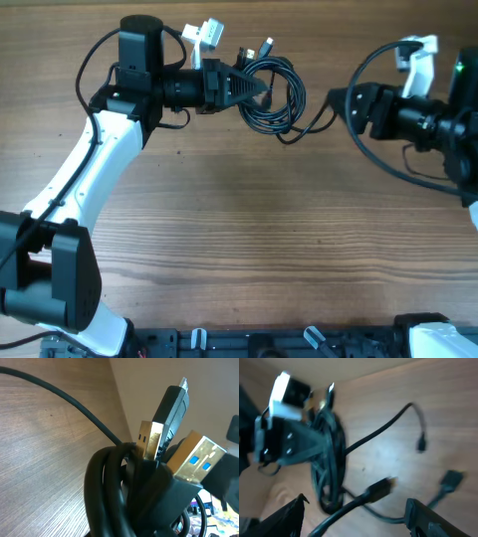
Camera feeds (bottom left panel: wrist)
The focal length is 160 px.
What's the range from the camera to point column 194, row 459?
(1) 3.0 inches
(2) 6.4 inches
1
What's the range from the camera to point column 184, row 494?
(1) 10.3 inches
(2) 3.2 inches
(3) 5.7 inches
2
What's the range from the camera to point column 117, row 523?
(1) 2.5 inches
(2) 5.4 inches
1
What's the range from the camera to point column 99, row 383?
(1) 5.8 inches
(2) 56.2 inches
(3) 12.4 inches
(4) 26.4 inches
4
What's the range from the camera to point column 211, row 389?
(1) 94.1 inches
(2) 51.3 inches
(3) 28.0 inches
3
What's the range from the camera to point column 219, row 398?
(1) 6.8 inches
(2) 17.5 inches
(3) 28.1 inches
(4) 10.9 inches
3
